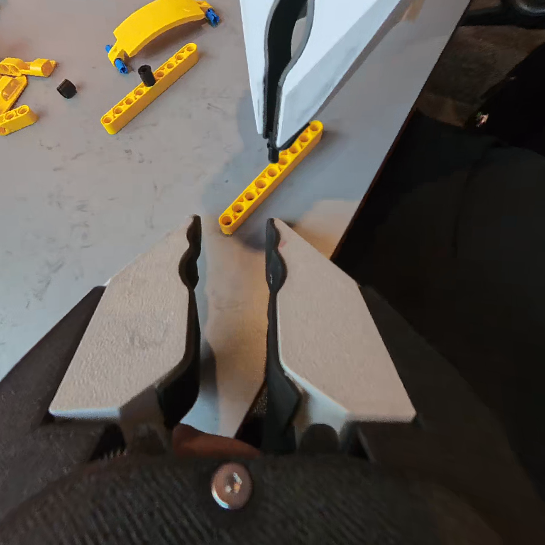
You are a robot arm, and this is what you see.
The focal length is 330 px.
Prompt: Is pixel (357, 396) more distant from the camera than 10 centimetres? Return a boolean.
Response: False

